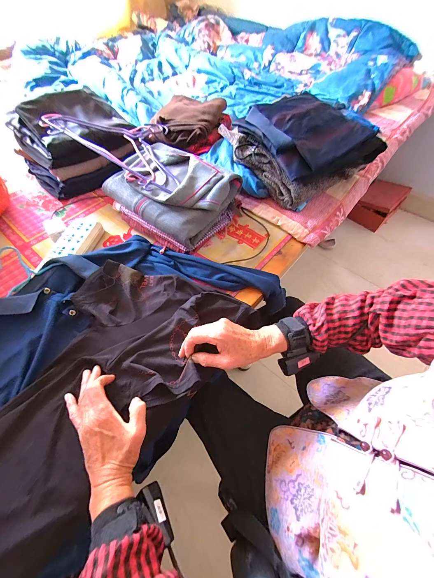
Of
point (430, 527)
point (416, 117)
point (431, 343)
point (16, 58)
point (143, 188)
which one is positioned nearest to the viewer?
point (430, 527)

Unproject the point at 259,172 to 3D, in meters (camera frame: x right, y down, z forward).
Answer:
(0.111, -0.309, 0.617)

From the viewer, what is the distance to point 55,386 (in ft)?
1.279

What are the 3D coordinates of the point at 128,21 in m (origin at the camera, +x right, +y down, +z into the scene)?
(-0.539, -1.625, 1.420)

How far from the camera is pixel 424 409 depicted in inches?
9.19

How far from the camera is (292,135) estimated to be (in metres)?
0.564

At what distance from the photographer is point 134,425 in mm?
324

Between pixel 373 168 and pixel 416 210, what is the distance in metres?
1.111

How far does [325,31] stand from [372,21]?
0.693 ft

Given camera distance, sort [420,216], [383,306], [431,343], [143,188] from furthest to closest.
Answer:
[420,216] > [143,188] > [383,306] > [431,343]

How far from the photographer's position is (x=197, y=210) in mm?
517

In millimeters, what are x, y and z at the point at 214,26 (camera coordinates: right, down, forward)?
(-12, -1401, 1245)

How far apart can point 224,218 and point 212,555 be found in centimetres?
97.6

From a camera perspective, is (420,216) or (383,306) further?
(420,216)

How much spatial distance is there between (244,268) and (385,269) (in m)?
1.412

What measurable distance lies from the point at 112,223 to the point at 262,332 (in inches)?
19.58

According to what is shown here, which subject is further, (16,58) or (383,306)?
(16,58)

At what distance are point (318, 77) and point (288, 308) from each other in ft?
3.834

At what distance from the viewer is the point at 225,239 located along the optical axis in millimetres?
597

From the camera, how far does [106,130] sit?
2.083ft

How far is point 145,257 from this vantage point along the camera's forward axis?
1.821ft

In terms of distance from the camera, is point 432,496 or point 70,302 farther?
point 70,302

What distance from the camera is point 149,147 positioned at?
615 mm
